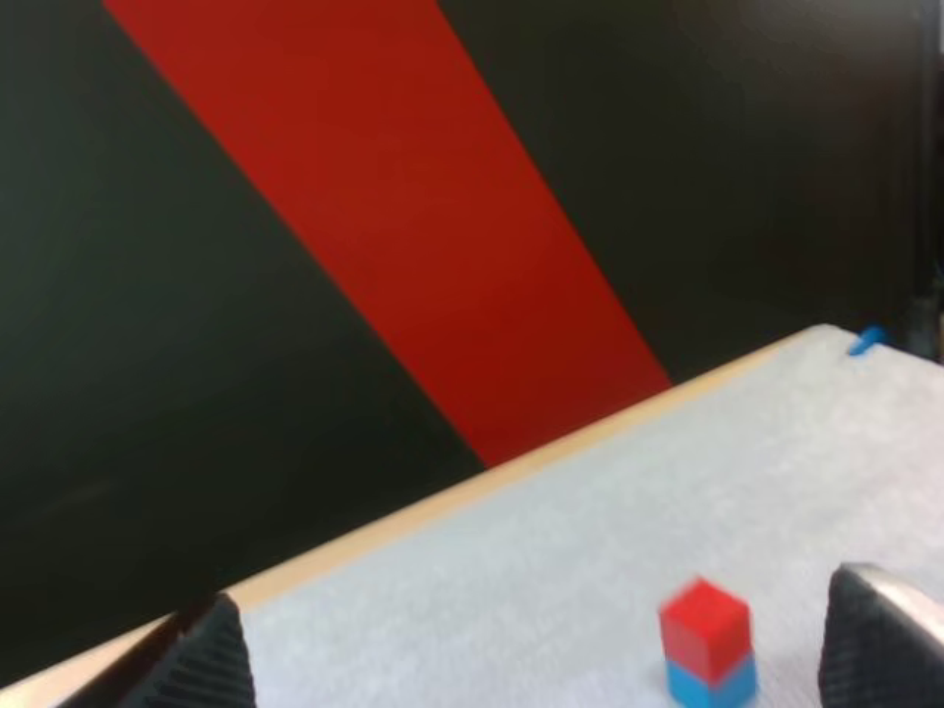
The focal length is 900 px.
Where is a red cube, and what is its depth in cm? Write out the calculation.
Location: (705, 623)
Edge pixels: (664, 605), (747, 656)
Apparent size = sqrt((747 - 664)^2 + (656 - 605)^2) = 97 px
Physical size ≈ 5.7 cm
Depth = focal length * physical size / apparent size = 900 * 5.7 / 97 = 52.9 cm
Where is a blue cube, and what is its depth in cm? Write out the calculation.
Location: (735, 685)
Edge pixels: (670, 686), (755, 680)
Apparent size = sqrt((755 - 670)^2 + (686 - 680)^2) = 85 px
Physical size ≈ 5.2 cm
Depth = focal length * physical size / apparent size = 900 * 5.2 / 85 = 55.1 cm
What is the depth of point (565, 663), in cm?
63.0
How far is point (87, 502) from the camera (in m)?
1.01
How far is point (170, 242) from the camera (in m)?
0.94
